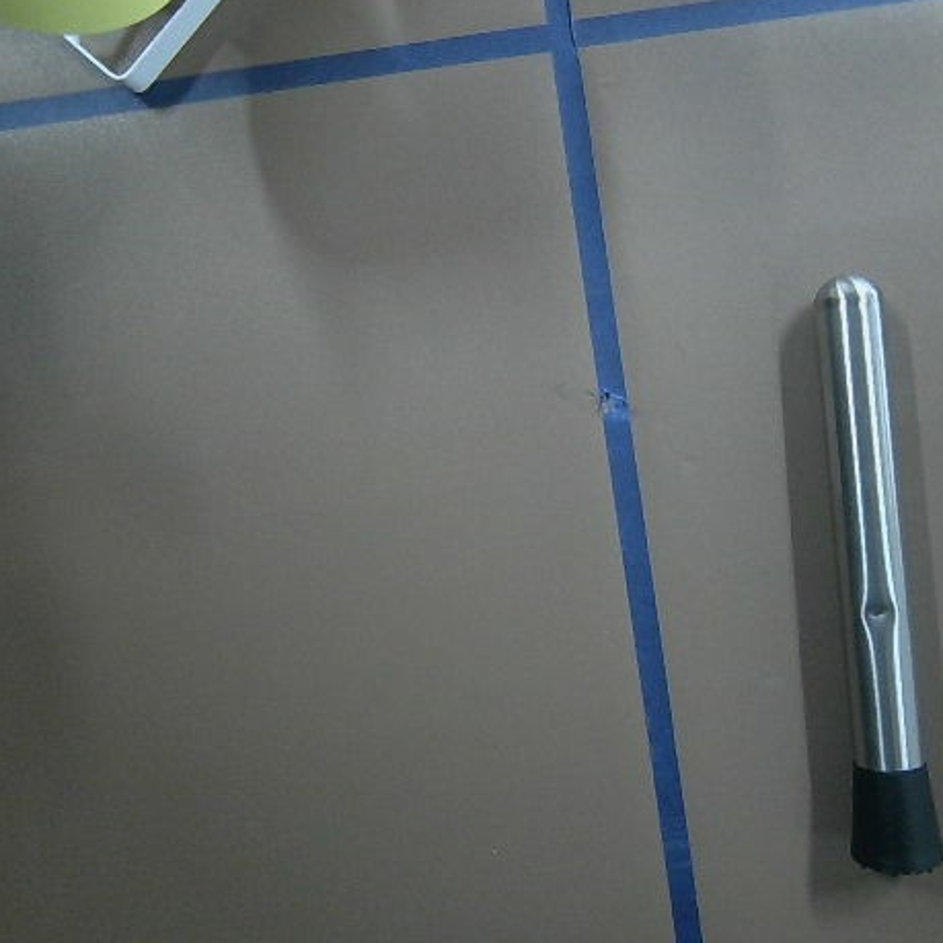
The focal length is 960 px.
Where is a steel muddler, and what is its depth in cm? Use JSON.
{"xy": [876, 576], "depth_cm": 33.2}
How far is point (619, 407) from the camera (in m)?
0.349
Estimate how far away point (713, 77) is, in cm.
34.6
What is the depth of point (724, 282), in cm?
34.8
